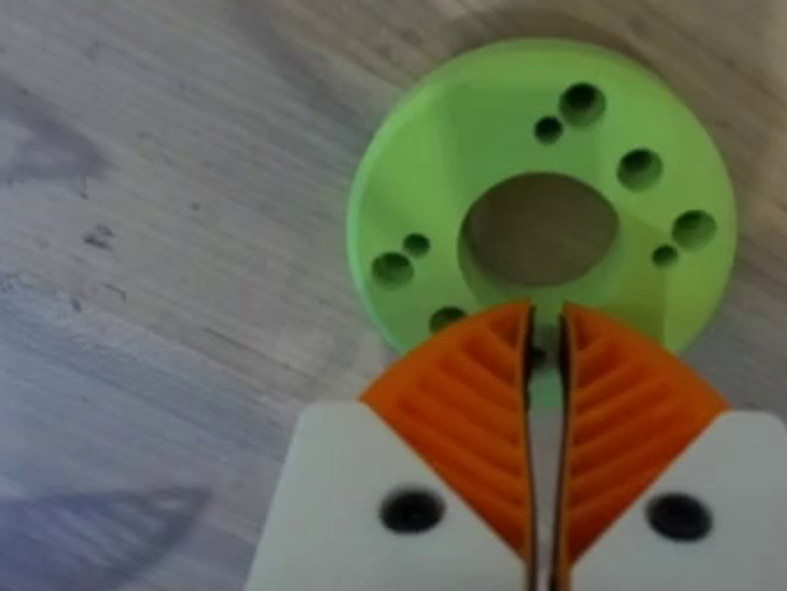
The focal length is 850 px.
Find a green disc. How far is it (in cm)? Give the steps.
Position in the image: (542, 106)
Edges: (351, 195), (732, 195)
Span in the image = 732 - 351 = 381 px
Actual span ~ 9.0 cm
Depth = focal length * actual span / span in the image = 850 * 9.0 / 381 = 20.1 cm
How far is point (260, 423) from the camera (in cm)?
23.6
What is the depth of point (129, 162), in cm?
20.2
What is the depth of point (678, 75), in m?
0.194
